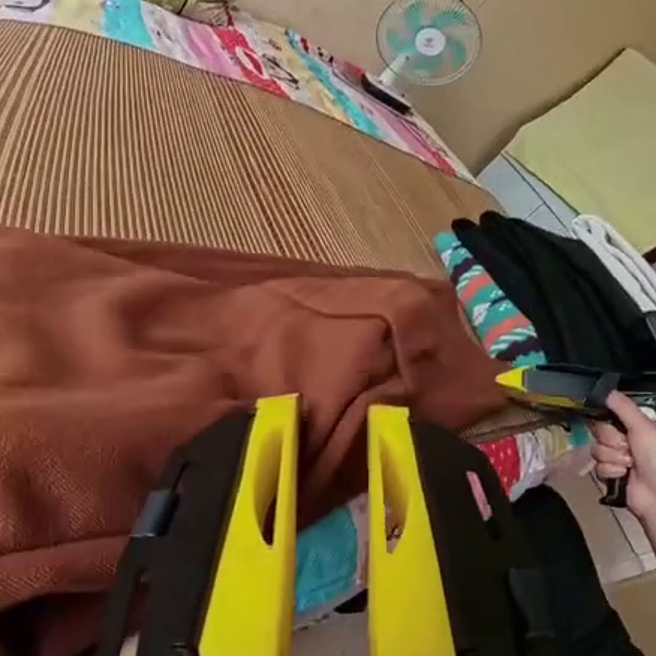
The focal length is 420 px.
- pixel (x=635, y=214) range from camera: 1957 mm
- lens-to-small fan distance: 1495 mm
